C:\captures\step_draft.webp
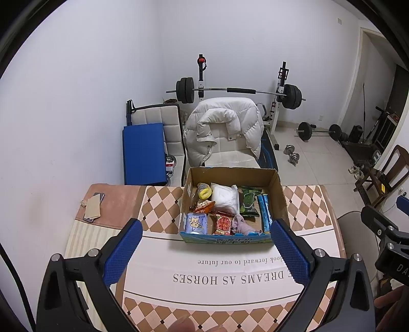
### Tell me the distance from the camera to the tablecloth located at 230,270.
0.418 m

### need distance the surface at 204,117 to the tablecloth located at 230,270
0.857 m

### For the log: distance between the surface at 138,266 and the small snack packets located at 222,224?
0.319 m

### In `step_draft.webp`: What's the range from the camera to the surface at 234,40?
1.301 m

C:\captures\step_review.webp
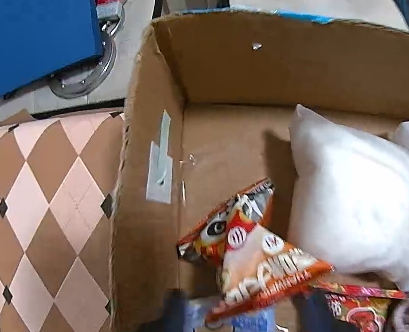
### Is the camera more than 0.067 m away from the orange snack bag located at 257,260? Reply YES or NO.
YES

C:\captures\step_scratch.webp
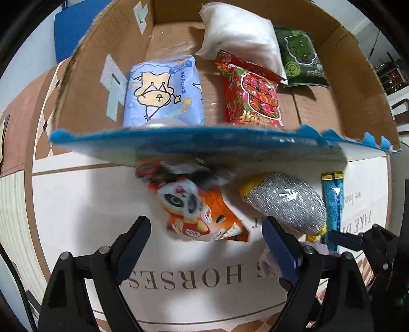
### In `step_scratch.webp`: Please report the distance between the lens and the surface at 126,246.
0.067 m

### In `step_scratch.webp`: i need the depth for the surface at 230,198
0.147 m

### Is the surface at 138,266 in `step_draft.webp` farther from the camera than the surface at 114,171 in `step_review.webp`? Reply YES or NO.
YES

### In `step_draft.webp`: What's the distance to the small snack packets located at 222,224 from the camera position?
0.486 m

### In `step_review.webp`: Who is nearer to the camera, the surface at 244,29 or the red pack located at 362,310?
The surface at 244,29

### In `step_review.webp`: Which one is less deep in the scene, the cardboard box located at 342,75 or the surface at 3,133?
The cardboard box located at 342,75

